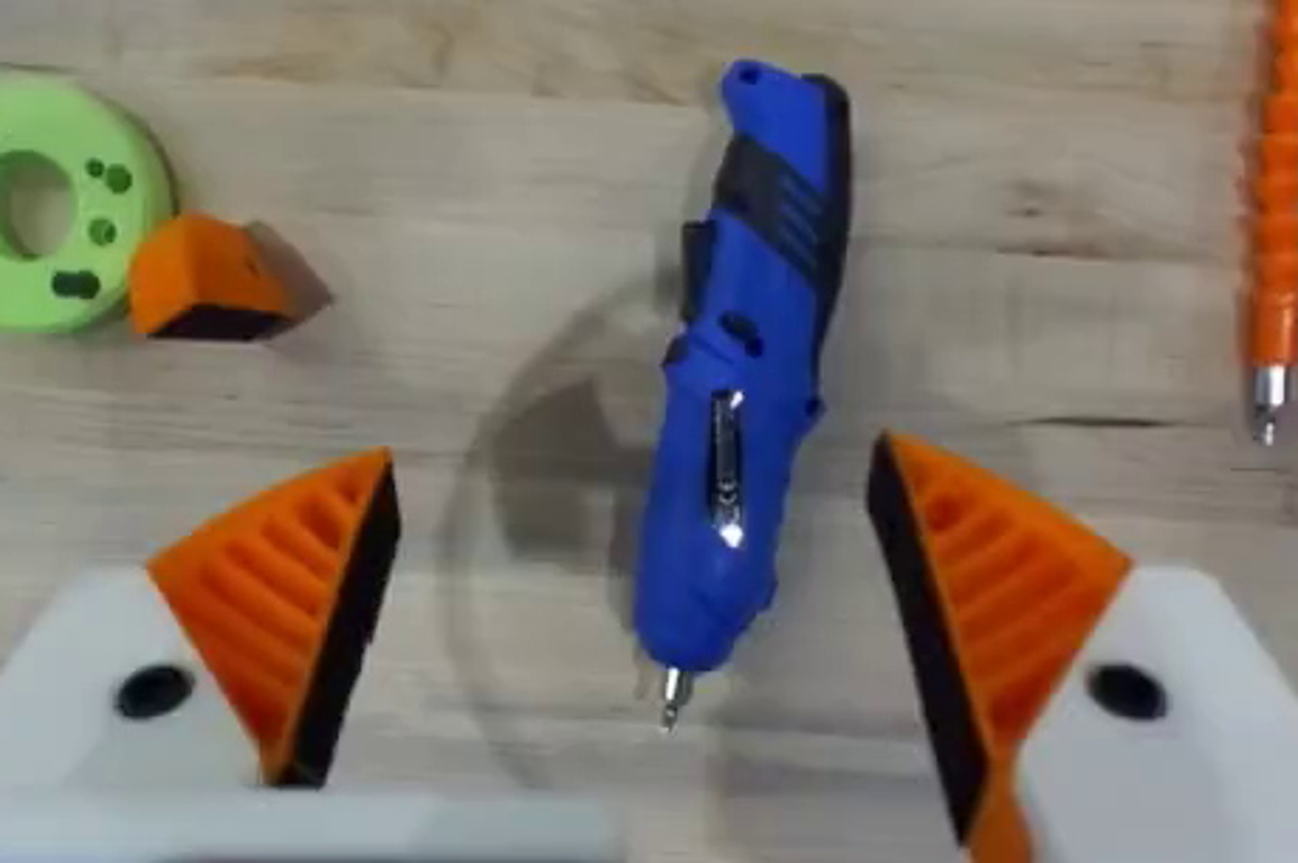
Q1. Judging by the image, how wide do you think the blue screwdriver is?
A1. around 53 mm

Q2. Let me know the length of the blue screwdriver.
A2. around 201 mm

